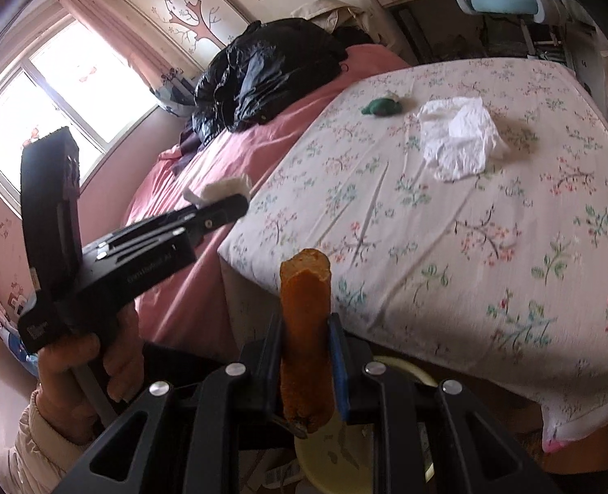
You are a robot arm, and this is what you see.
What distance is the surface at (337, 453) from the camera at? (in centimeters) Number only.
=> 31.8
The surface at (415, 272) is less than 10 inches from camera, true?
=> Yes.
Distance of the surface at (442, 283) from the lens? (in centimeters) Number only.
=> 14.3
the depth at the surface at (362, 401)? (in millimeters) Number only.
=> 64
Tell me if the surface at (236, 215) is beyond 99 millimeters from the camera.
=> Yes.
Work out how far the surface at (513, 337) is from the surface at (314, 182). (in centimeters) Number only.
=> 27.5
